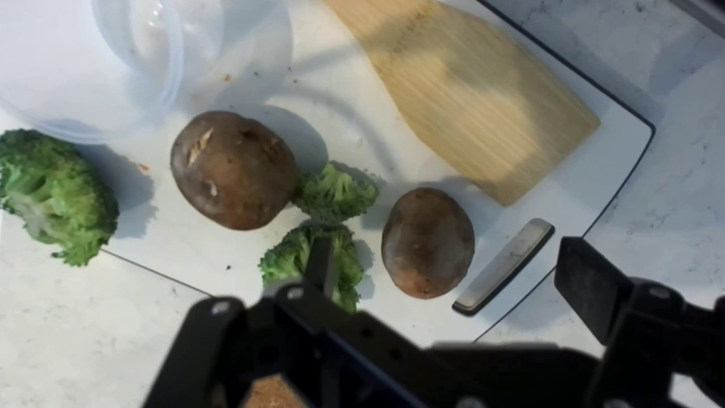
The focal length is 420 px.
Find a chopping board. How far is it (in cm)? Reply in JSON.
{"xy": [583, 175], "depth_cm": 21.9}
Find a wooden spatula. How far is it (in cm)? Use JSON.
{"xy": [469, 97], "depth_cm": 19.0}
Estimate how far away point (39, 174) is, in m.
0.177
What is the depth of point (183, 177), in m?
0.167
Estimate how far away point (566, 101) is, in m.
0.192
